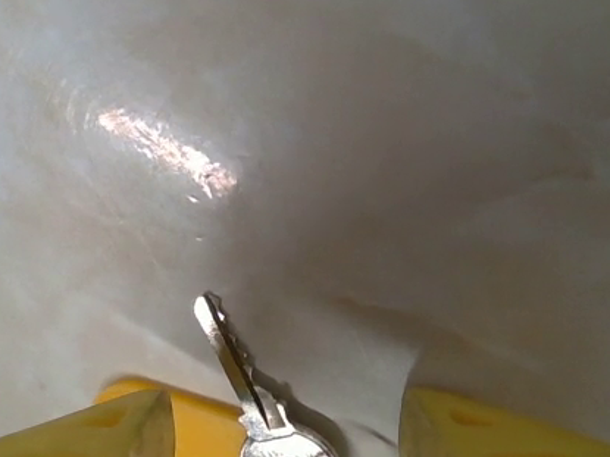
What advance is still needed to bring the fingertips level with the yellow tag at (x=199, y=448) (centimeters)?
Around 0.9 centimeters forward.
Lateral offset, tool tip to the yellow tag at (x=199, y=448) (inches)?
Best guess: 0.7 inches to the left.
